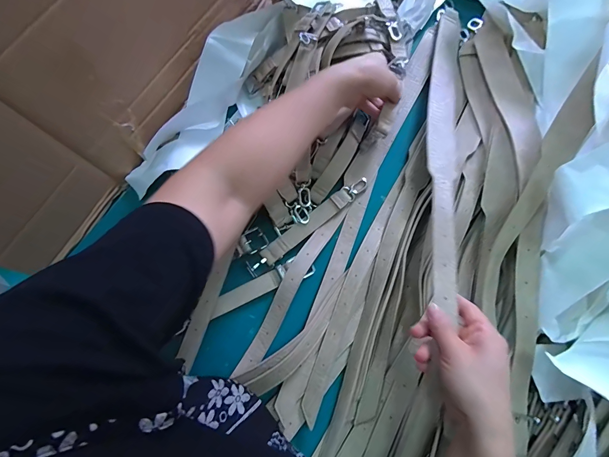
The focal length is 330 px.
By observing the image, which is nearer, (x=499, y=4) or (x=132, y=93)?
(x=132, y=93)

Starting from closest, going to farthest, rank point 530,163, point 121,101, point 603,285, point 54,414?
point 54,414, point 603,285, point 530,163, point 121,101

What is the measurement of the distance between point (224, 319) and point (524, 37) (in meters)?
0.579

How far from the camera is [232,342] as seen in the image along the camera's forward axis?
1.432 feet

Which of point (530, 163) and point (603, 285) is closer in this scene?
point (603, 285)

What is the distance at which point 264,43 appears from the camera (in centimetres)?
48.6

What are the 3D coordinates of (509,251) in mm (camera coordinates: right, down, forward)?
(252, 28, 402)

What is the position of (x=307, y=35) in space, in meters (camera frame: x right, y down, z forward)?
(0.004, -0.272, 0.462)

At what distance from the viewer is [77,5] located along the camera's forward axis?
358 millimetres

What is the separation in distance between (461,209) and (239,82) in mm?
369

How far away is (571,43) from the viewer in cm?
41.5

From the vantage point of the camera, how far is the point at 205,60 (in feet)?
1.532

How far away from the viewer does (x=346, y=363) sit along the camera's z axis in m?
0.426

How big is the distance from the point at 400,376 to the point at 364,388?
0.048 m

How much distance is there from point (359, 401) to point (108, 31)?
54.6 centimetres

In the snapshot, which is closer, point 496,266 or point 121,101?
point 496,266

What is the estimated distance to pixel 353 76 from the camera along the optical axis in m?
0.369

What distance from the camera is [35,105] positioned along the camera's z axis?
1.230 ft

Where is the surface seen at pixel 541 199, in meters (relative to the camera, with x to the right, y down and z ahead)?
(0.279, -0.034, 0.385)

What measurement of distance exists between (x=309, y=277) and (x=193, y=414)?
25.0cm

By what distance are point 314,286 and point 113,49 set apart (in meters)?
0.399

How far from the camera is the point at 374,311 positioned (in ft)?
1.363

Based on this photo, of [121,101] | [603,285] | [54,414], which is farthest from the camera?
[121,101]
